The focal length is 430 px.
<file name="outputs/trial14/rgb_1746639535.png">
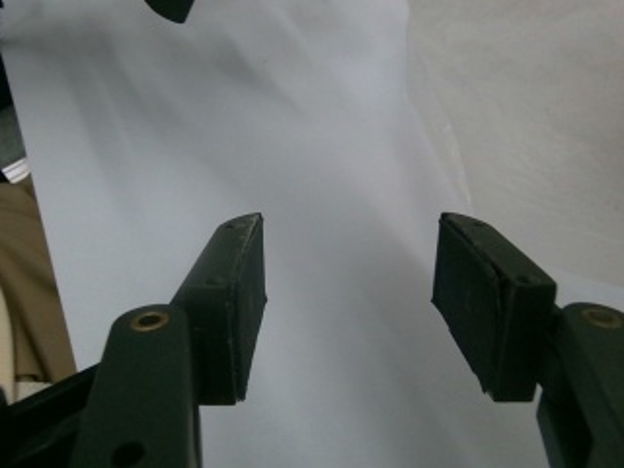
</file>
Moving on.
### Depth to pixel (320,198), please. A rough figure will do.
0.20 metres

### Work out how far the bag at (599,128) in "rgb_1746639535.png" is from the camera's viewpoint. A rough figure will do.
0.18 metres

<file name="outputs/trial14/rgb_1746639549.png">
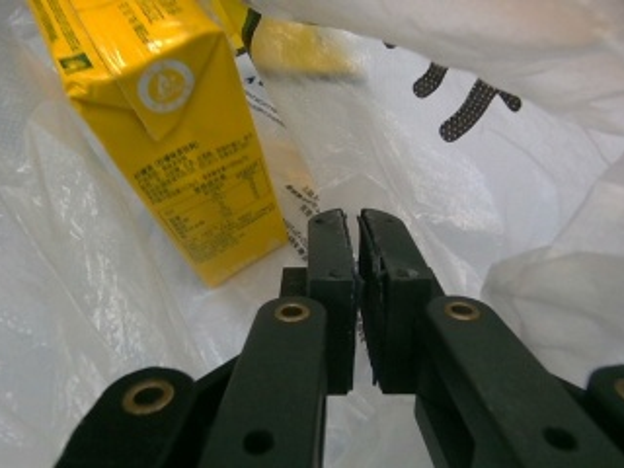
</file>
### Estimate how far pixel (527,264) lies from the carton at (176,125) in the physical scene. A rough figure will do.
0.14 metres

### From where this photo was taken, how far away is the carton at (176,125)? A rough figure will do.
0.12 metres

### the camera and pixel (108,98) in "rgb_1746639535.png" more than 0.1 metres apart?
yes

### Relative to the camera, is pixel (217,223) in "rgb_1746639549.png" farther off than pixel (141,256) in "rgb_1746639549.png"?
no

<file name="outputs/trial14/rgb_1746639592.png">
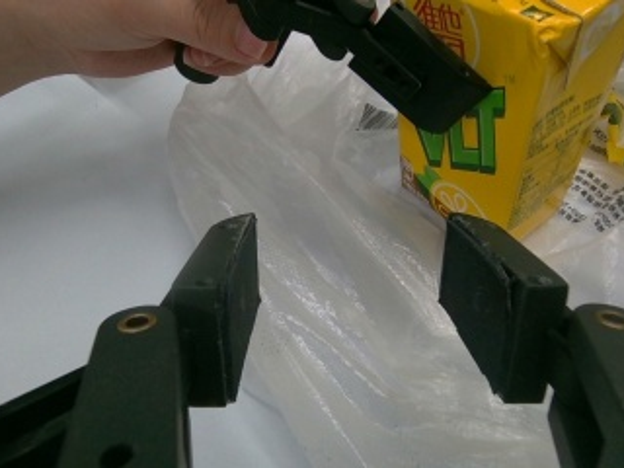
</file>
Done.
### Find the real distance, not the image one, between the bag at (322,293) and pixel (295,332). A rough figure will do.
0.02 metres

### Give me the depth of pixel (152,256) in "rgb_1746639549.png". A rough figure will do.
0.20 metres

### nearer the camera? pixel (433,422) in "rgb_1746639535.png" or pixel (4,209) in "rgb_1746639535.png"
pixel (433,422) in "rgb_1746639535.png"

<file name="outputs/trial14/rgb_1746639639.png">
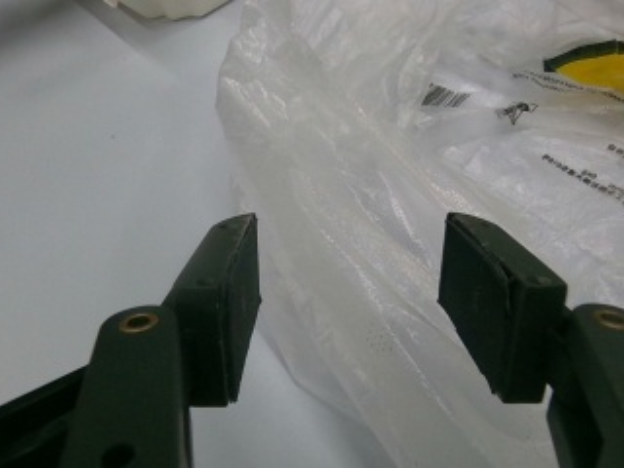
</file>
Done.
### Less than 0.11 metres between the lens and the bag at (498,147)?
no

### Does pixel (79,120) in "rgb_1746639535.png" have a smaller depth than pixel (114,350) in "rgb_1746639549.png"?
no

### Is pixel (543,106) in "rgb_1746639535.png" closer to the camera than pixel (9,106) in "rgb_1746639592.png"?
yes

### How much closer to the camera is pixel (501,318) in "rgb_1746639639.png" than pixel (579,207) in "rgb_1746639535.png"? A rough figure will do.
0.09 metres

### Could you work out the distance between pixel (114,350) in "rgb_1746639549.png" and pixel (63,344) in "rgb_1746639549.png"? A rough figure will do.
0.02 metres

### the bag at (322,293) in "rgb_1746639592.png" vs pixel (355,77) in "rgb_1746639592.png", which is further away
pixel (355,77) in "rgb_1746639592.png"

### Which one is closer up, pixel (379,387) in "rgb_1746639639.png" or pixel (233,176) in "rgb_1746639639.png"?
pixel (379,387) in "rgb_1746639639.png"

